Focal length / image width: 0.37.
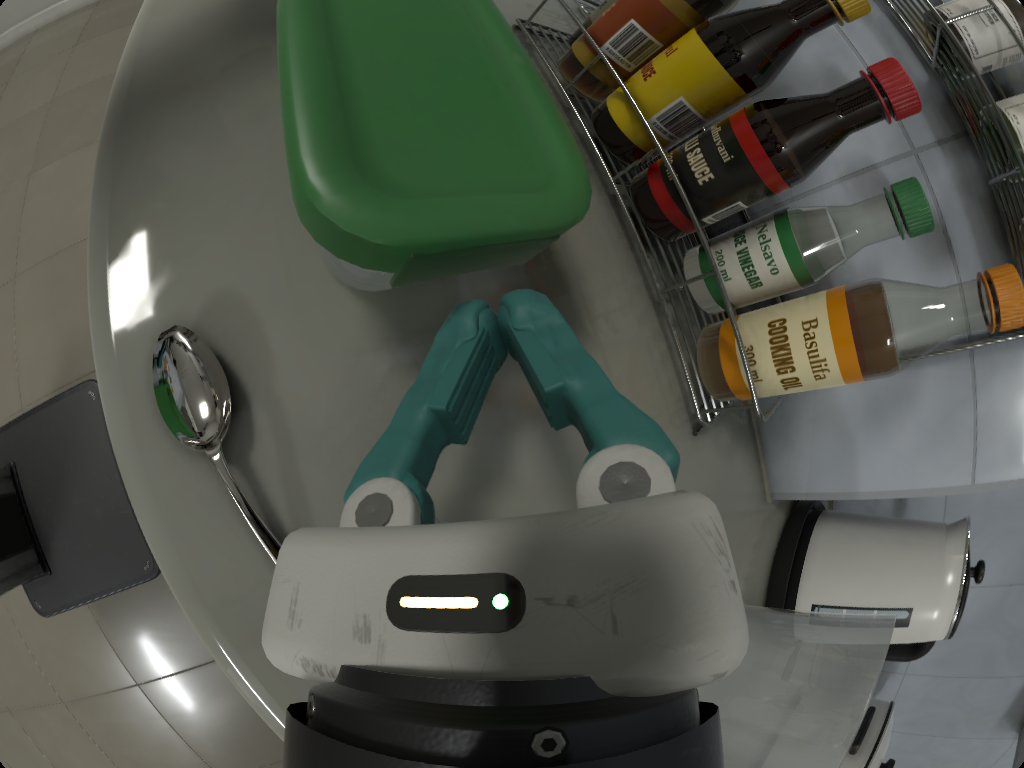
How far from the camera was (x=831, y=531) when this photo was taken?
274 millimetres

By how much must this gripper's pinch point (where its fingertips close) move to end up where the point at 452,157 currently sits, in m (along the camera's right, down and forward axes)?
(-0.014, -0.045, -0.025)

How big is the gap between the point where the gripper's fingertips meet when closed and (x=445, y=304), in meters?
0.049

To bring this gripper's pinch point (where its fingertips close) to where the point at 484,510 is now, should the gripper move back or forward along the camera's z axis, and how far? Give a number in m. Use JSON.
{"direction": "forward", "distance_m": 0.035}

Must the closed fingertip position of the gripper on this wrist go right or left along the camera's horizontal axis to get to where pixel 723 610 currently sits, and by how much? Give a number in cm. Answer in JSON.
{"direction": "right", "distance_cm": 2.7}

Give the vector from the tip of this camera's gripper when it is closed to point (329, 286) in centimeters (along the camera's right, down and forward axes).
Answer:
(-6.9, -1.8, 1.4)

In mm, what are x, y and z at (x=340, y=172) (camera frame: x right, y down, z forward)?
(-41, -50, 75)

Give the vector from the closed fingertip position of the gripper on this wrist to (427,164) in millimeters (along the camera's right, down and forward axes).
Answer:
(-20, -40, -30)

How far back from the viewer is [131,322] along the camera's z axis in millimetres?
92

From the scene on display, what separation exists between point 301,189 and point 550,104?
0.317 ft

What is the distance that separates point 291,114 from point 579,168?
9.3cm

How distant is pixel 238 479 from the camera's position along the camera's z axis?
0.358 feet

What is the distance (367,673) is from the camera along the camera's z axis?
0.115ft

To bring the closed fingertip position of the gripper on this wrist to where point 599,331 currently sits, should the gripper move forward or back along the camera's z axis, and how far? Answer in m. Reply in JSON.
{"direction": "forward", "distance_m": 0.083}

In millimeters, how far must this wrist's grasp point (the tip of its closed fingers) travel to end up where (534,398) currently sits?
63

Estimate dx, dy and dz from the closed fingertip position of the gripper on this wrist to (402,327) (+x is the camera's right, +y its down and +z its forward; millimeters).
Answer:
(-41, -3, 28)

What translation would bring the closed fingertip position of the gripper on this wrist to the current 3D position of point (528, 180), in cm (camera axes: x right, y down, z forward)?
(0.8, -4.4, -1.3)

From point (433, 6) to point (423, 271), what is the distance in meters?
0.126

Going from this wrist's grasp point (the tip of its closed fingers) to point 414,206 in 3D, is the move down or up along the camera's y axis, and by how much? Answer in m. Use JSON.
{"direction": "up", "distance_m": 0.023}

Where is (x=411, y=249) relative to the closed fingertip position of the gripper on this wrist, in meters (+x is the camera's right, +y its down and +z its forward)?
(-0.021, -0.012, -0.036)
